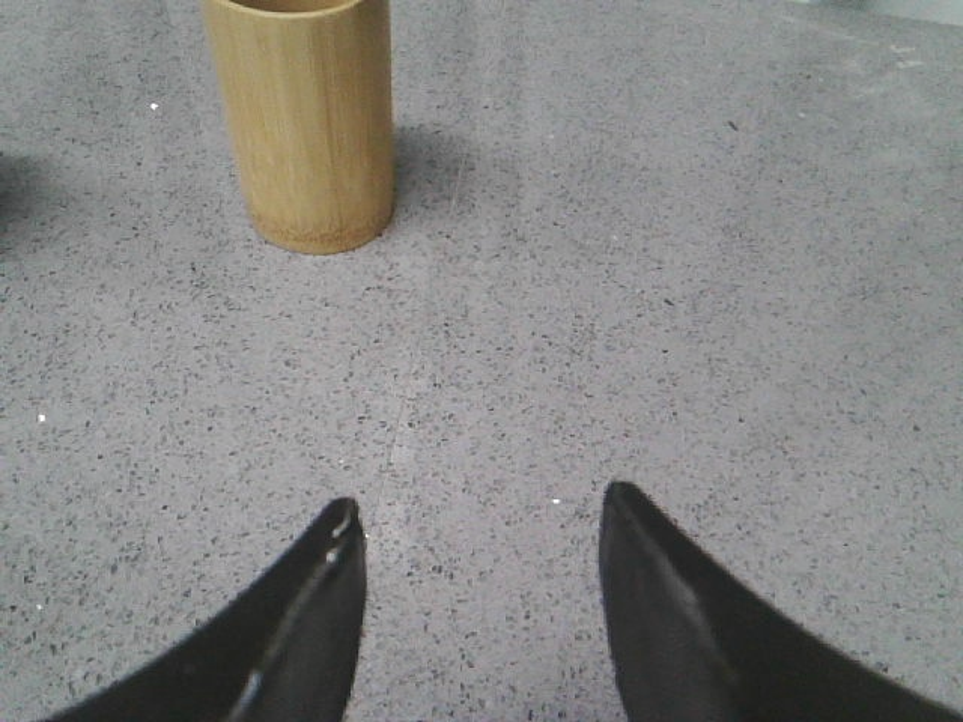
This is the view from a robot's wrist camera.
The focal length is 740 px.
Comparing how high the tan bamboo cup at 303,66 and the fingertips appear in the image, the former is higher.
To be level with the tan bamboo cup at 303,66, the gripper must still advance 22.4 centimetres.
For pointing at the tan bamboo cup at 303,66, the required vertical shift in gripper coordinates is up.
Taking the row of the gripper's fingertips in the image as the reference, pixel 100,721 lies below it.
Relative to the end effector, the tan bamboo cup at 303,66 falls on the left.
